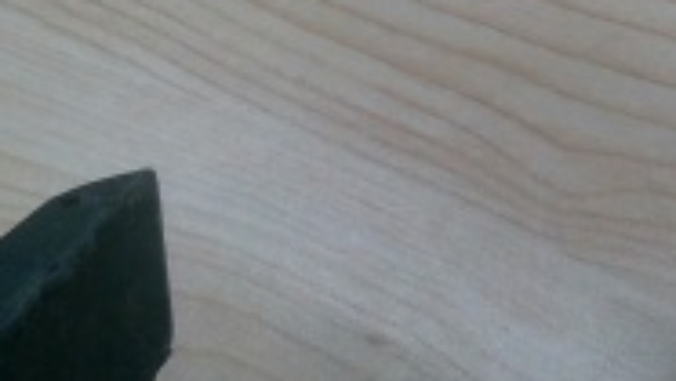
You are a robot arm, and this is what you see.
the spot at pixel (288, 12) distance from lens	0.15m
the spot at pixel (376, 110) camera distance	0.14m
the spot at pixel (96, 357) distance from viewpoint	0.08m
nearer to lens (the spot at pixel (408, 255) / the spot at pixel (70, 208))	The spot at pixel (70, 208)
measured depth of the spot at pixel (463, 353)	0.12m
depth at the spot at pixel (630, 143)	0.13m
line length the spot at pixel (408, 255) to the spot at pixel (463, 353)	0.02m
